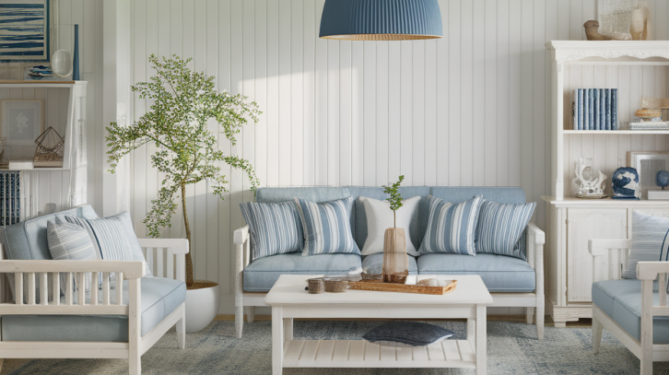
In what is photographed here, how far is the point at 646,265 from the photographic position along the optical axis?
3.32 metres

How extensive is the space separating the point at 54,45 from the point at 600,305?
3.94 metres

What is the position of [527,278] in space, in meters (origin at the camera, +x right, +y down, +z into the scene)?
(1.17, 0.55, 4.50)

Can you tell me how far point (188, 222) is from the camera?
5255 millimetres

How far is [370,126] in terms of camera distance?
5.34 metres

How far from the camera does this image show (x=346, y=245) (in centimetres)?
487

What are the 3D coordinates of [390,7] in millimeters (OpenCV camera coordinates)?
(248, -799, 3310)

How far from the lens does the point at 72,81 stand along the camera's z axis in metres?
4.98

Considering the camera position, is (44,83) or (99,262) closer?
(99,262)

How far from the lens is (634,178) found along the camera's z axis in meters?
4.98

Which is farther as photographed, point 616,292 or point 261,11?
point 261,11

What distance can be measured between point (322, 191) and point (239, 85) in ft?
3.22

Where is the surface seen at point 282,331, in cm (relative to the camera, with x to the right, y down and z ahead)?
(-25, 70, 366)

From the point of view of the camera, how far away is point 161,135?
5261 millimetres

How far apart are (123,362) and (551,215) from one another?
9.42 ft

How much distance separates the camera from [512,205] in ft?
15.7

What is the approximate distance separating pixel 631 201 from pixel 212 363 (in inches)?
111

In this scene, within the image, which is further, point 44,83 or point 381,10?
point 44,83

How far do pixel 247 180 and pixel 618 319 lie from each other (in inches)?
109

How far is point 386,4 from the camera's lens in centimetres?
331

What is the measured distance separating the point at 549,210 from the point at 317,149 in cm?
169
